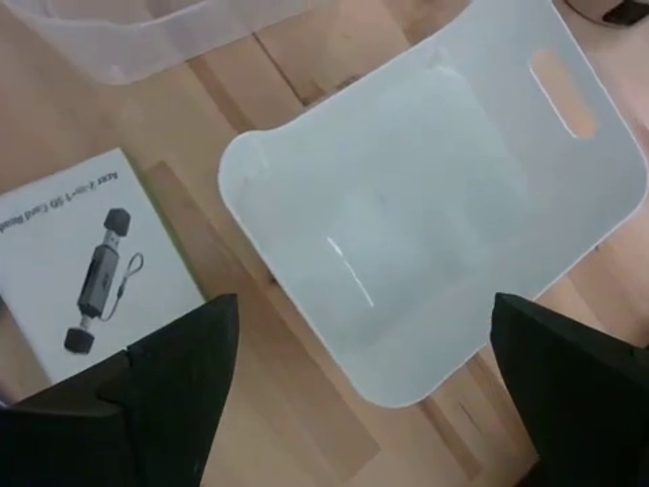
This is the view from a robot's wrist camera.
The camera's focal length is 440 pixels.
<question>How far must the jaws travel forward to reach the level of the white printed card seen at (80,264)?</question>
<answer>It's 11.0 centimetres.</answer>
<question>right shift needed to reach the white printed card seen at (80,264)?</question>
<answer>No</answer>
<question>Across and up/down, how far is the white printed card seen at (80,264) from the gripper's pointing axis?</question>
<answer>The gripper should go 14.0 centimetres to the left and 3.3 centimetres down.</answer>
